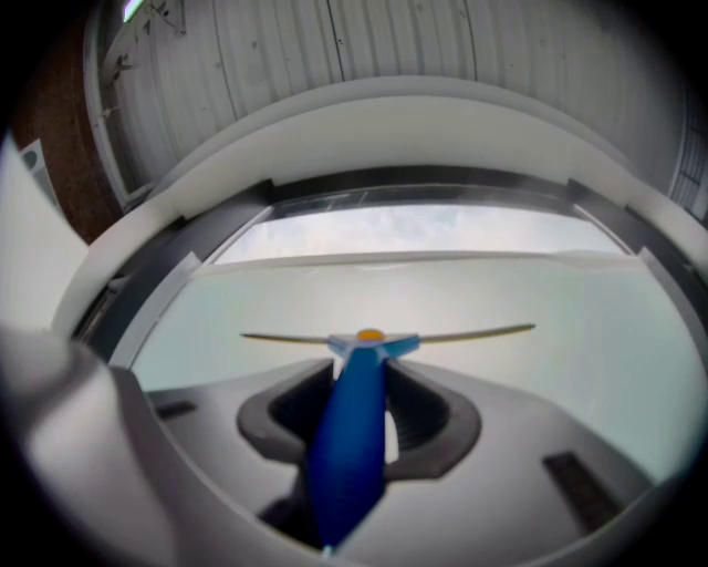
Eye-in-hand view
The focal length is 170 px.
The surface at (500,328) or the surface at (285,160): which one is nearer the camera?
the surface at (500,328)

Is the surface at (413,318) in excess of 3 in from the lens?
yes

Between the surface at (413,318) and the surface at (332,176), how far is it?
28.9 in

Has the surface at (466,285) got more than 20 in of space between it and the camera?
no

